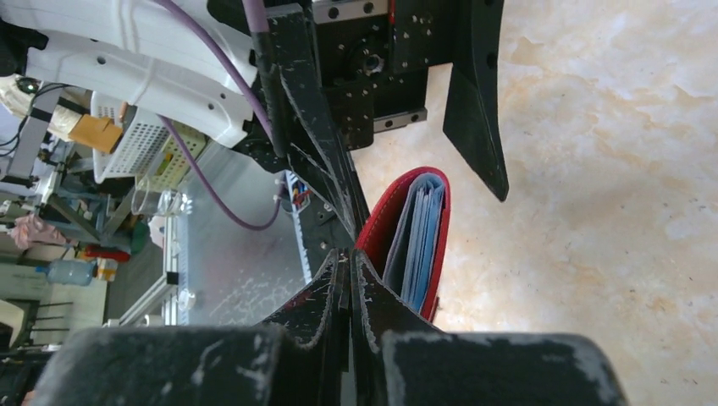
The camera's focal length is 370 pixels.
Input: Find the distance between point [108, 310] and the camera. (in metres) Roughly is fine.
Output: 3.45 m
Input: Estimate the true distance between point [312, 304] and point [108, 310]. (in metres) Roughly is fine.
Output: 4.23 m
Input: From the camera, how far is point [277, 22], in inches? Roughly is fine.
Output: 7 in
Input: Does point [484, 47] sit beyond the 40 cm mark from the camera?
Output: No
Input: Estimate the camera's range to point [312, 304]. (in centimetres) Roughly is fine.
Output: 9 cm
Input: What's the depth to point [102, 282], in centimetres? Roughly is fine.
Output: 359 cm
